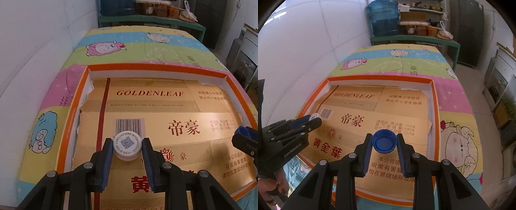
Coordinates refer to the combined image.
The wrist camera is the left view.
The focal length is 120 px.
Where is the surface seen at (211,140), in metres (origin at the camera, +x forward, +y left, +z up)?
(0.144, -0.119, -0.049)

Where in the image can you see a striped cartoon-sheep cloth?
(149,49)

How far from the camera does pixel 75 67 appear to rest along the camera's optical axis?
0.26 meters

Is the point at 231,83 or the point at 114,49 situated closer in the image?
the point at 231,83

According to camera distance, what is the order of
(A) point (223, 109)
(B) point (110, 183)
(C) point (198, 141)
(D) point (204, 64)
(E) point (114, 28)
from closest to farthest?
1. (B) point (110, 183)
2. (C) point (198, 141)
3. (A) point (223, 109)
4. (D) point (204, 64)
5. (E) point (114, 28)

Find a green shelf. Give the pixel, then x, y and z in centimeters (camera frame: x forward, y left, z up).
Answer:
[149, 20], at (69.7, -14.3, 58.2)

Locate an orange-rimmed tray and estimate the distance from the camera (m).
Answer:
[155, 67], 0.212 m

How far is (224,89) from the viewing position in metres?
0.21

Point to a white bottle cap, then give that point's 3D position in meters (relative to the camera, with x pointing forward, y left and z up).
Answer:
[127, 145], at (0.115, 0.002, -0.039)

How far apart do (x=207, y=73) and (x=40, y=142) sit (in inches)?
12.78

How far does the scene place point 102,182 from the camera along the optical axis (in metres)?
0.07

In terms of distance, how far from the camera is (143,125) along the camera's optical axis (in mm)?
157

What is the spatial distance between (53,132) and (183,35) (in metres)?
0.59

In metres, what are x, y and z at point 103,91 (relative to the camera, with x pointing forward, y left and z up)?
(0.203, 0.043, 0.023)

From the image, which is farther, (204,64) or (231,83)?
(204,64)

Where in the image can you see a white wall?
(18, 49)

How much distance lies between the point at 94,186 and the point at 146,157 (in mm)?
49

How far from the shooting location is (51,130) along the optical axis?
157 millimetres

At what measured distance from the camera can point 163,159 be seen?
0.285 feet

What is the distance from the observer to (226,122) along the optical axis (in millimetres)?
162

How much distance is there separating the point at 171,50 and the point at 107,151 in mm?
340

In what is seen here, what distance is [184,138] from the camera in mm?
147
